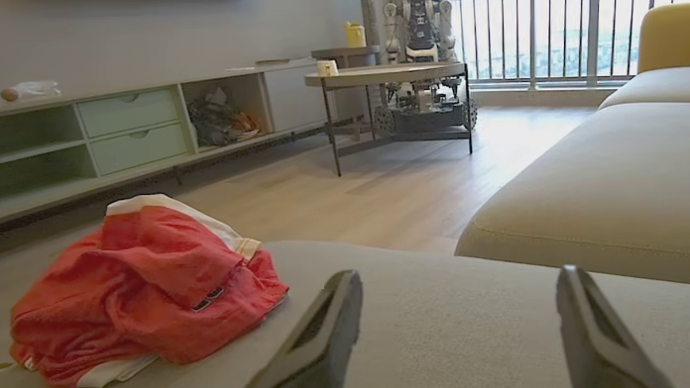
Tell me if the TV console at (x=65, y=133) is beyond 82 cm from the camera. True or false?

True.

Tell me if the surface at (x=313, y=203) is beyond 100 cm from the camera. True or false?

True.

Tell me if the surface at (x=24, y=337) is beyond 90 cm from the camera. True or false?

False.

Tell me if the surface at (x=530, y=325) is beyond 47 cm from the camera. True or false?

False.

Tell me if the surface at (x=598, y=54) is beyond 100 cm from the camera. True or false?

True.

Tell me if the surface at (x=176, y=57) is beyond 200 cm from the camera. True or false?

True.

